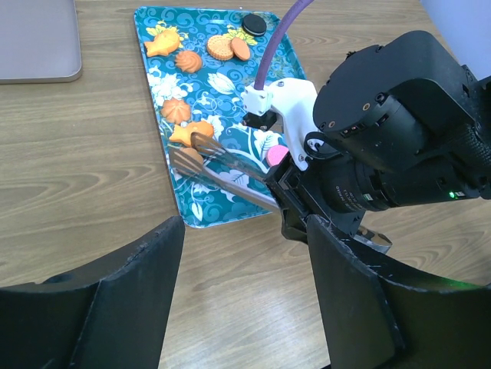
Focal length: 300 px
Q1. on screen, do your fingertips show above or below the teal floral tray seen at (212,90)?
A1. In the frame, the fingertips are below the teal floral tray seen at (212,90).

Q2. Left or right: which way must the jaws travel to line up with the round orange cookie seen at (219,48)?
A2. Pretty sure it's left.

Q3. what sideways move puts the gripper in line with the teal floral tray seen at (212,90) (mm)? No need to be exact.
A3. About 52 mm to the left.

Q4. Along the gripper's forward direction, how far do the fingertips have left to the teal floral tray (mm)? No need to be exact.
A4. Approximately 327 mm.

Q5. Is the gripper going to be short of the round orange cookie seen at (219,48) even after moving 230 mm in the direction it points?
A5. Yes.

